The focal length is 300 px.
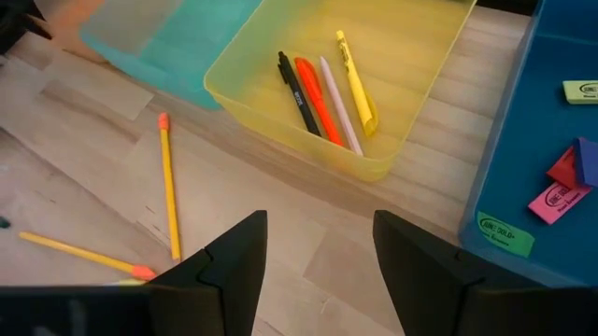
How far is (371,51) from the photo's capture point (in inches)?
13.27

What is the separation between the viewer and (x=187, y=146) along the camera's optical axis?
1.107 ft

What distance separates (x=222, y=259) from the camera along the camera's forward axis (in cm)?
6.7

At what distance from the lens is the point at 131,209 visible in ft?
1.048

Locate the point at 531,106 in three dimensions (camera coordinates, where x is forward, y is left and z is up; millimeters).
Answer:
(275, -214, 57)

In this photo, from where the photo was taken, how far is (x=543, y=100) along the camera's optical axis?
0.275 meters

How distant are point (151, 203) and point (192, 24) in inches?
10.08

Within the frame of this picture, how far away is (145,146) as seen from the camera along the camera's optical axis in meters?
0.350

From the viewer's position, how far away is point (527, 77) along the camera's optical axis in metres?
0.288

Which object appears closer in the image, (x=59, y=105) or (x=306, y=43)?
(x=306, y=43)

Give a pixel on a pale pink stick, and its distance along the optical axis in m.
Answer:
[342,116], 0.303 m

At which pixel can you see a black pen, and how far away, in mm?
(296, 91), 324 mm

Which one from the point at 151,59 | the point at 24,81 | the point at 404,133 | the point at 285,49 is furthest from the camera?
the point at 24,81

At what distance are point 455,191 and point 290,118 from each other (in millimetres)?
174

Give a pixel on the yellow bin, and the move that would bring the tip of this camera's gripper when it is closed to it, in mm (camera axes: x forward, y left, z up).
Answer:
[374,56], offset (224, -73, 143)

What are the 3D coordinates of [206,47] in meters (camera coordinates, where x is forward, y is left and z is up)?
(0.394, 0.119, 0.159)

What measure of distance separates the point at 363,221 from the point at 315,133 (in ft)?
0.325

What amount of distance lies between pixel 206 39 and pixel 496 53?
1.121 feet

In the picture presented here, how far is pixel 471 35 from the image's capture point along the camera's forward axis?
0.321m

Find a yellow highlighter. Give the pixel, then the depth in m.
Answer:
(356,89), 0.311 m

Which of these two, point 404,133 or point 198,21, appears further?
point 198,21

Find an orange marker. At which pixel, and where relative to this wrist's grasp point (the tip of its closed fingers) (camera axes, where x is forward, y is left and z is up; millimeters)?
(316,94), offset (208, -8, 96)
